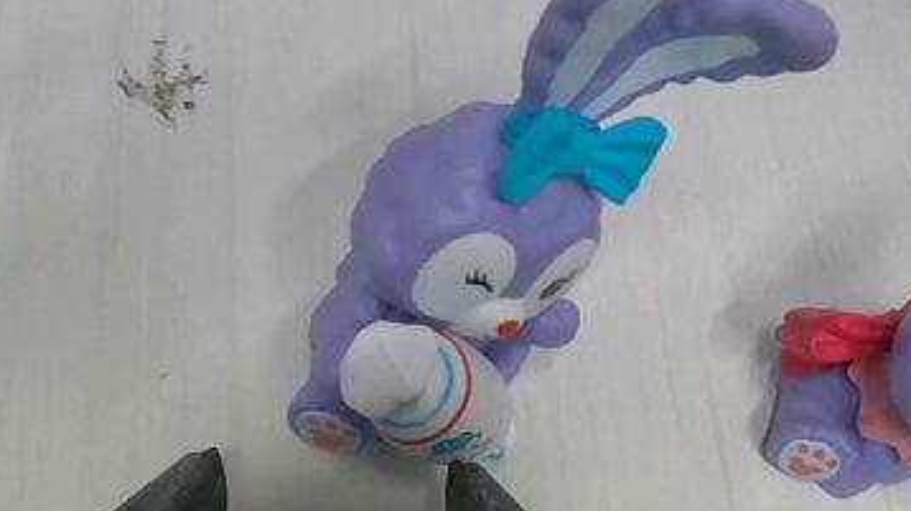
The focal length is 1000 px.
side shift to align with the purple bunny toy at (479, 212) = 1.9 cm to the right
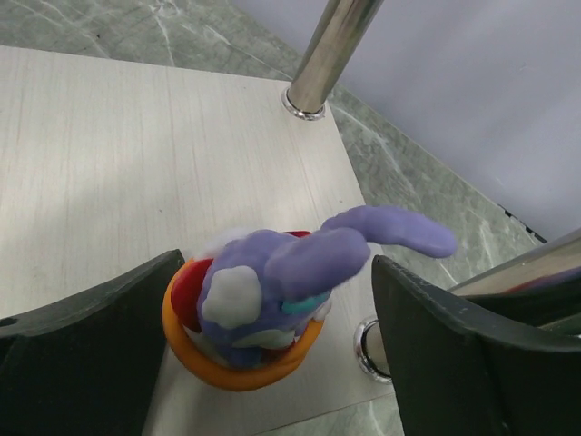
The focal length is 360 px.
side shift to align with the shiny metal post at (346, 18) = 3.4 cm to the right
